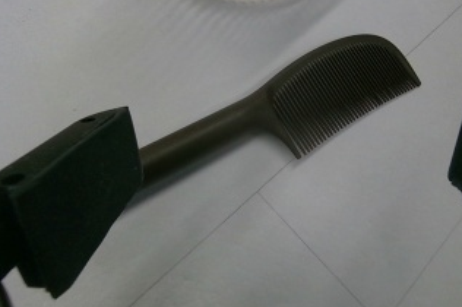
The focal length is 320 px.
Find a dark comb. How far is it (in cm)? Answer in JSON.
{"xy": [354, 73], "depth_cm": 19.8}
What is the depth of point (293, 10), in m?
0.212
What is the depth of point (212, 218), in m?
0.163
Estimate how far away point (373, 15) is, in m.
0.221
